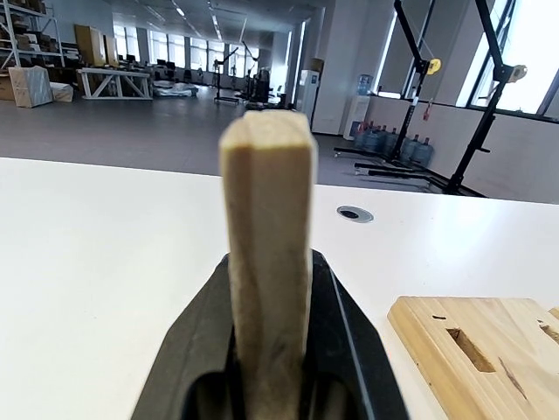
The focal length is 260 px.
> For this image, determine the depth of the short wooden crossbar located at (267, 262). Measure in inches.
approximately 2.0 inches
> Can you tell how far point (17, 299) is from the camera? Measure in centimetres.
approximately 19.5 centimetres
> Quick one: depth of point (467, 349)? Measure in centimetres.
approximately 18.9 centimetres
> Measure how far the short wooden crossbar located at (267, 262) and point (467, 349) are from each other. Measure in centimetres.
approximately 20.8 centimetres
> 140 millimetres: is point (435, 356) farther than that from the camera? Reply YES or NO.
YES
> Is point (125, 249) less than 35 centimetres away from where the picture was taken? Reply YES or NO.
YES
